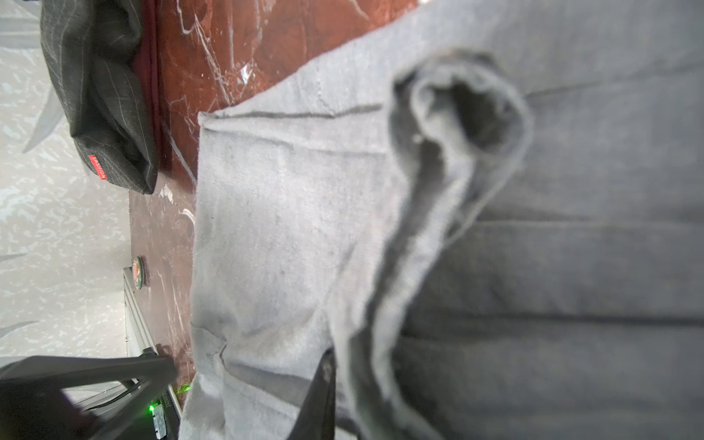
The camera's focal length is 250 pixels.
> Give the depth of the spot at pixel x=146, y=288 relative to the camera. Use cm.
38.0
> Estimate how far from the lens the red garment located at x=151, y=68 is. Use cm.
24.7
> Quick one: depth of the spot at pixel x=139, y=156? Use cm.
23.7
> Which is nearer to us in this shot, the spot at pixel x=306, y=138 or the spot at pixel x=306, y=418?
spot at pixel x=306, y=418
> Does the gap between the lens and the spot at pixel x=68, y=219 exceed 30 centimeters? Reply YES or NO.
YES
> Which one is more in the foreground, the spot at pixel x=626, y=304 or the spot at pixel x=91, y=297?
spot at pixel x=626, y=304
